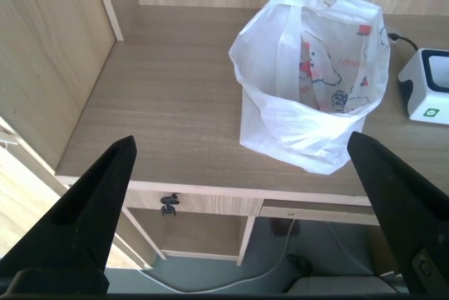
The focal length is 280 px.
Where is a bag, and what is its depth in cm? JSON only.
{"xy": [308, 53], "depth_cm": 50.7}
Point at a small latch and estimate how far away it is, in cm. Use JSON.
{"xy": [170, 201], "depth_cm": 42.4}
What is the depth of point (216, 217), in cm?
95.5
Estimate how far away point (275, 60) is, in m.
0.484
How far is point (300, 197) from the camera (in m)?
0.386
